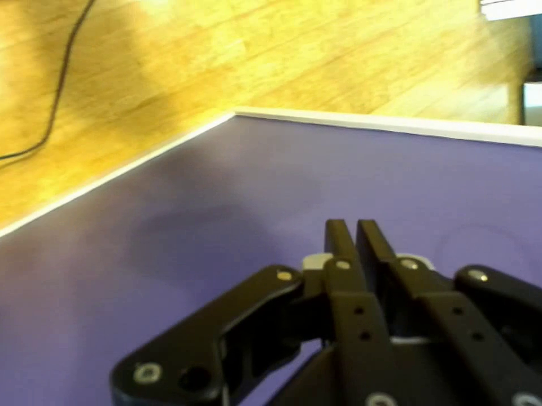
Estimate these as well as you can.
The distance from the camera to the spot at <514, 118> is 237 cm.
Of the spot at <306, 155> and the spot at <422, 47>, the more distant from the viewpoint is the spot at <422, 47>.
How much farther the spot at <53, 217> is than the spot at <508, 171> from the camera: 55 cm.
